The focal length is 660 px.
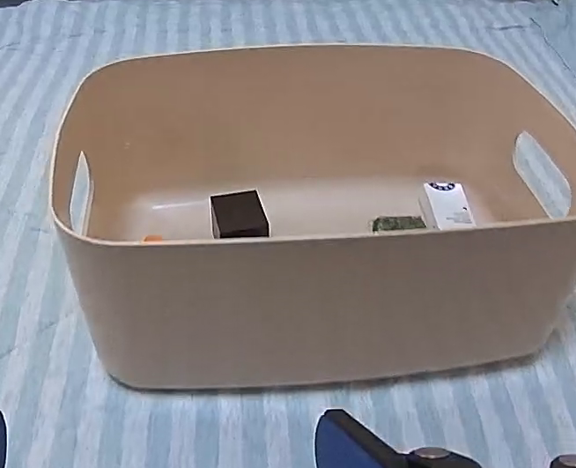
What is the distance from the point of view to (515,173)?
43.7cm

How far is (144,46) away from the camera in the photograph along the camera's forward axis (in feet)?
2.210

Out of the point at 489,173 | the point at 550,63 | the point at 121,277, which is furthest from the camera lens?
the point at 550,63

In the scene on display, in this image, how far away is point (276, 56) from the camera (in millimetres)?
437

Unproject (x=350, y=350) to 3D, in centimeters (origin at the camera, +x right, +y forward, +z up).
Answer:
(3.3, 33.4, -5.9)

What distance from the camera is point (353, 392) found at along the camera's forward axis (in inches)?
14.14

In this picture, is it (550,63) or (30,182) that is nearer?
(30,182)

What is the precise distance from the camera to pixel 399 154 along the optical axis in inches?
19.32

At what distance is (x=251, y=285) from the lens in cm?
29.1

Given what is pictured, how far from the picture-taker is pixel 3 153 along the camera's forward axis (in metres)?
0.502

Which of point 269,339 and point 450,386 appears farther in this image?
point 450,386

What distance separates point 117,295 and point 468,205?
11.23 inches

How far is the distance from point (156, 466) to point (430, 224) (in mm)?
265

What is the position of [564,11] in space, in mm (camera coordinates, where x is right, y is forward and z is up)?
(392, 816, 301)

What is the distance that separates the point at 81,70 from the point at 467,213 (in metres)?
0.400

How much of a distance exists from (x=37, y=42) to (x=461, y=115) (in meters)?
0.466

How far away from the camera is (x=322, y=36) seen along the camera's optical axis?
718mm

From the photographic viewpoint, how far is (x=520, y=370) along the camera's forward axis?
1.250ft

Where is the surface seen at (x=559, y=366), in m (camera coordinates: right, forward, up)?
(0.174, 0.384, -0.080)

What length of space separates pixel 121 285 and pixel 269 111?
211mm

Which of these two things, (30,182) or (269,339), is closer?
(269,339)

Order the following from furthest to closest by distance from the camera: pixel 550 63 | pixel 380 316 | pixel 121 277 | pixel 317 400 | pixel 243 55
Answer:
pixel 550 63 → pixel 243 55 → pixel 317 400 → pixel 380 316 → pixel 121 277

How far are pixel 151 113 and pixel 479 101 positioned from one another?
234mm
